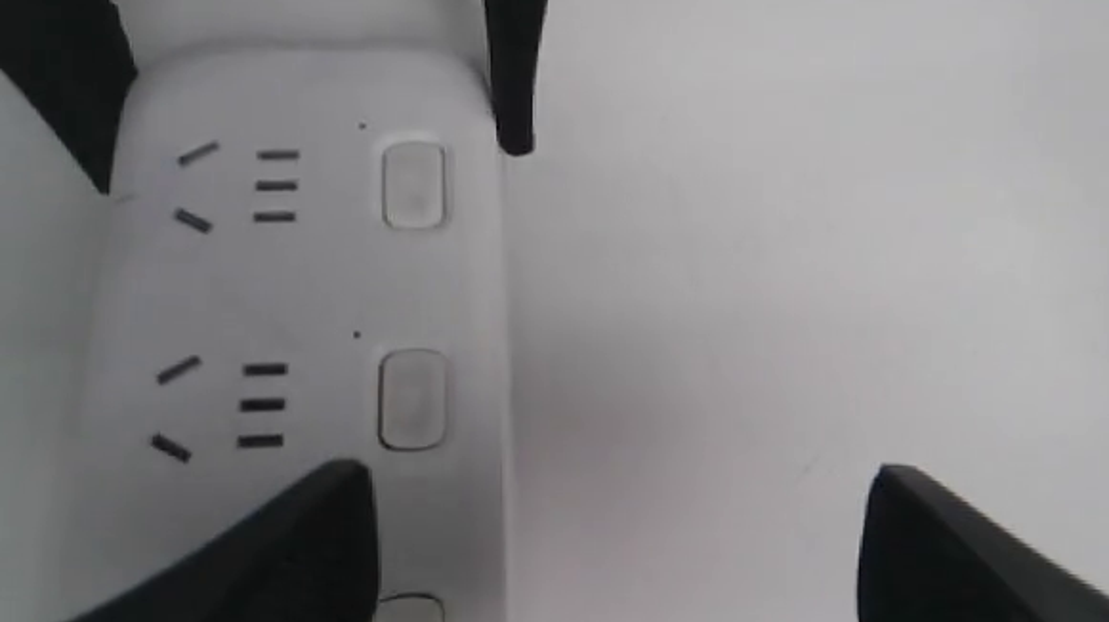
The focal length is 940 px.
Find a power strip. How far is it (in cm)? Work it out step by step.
Position in the image: (302, 289)
Edge pixels: (81, 430), (506, 430)
Apparent span = 506 − 81 = 425 px
Real span ≈ 7.0 cm
Depth = focal length × real span ÷ apparent span = 940 × 7.0 ÷ 425 = 15.5 cm
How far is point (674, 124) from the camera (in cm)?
21.2
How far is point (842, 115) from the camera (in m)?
0.216
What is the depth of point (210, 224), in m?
0.168
